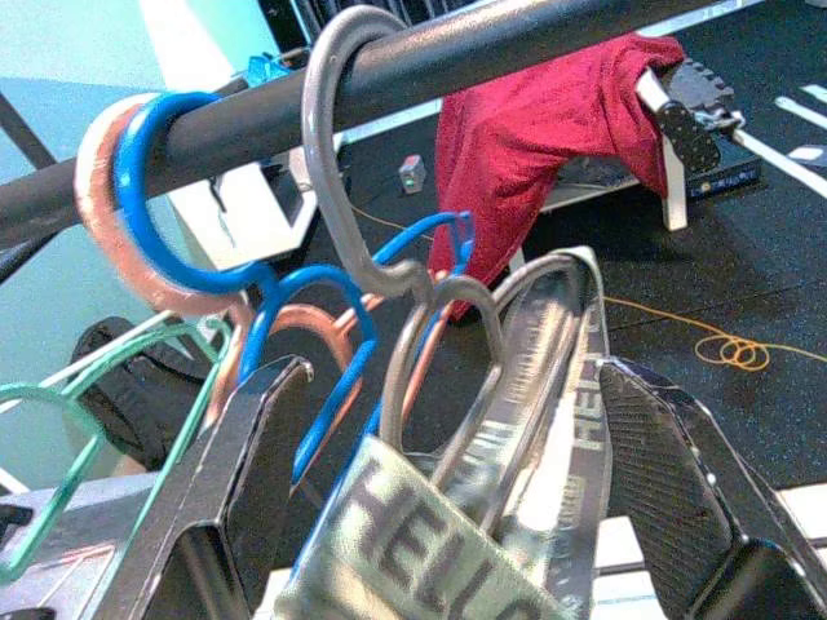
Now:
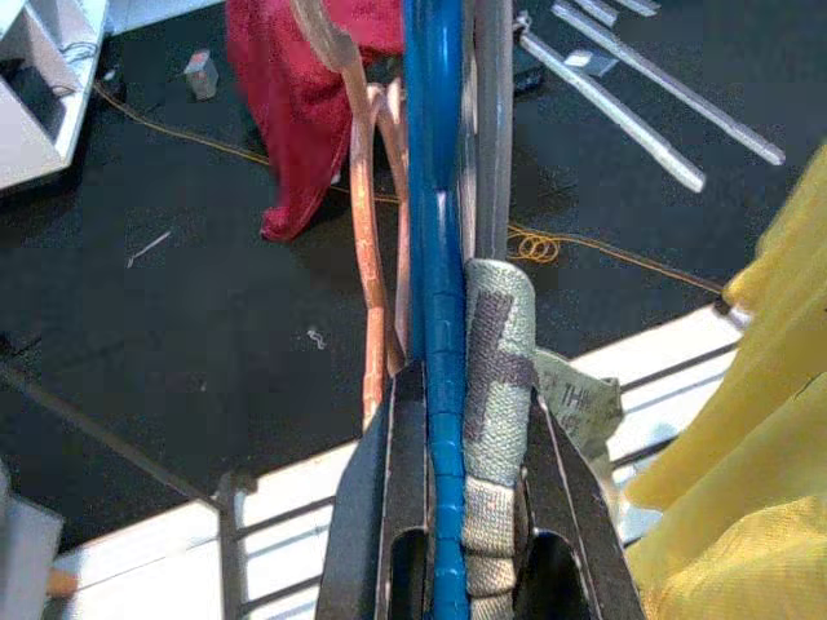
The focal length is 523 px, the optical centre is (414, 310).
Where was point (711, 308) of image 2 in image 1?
out of view
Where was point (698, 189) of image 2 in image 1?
out of view
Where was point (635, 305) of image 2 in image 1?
out of view
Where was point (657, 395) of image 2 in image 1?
out of view
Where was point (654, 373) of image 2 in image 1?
out of view
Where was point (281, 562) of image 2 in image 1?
out of view
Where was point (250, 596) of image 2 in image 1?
out of view
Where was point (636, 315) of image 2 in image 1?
out of view
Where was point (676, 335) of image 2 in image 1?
out of view
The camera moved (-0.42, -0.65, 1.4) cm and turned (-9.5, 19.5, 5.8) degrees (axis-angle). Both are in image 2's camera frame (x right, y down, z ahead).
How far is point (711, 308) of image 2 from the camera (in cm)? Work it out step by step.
In image 1: out of view, so can't triangulate
Depth by eye ~ 96.8 cm
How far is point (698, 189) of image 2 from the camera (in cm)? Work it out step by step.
In image 1: out of view, so can't triangulate
Depth by eye ~ 114.7 cm
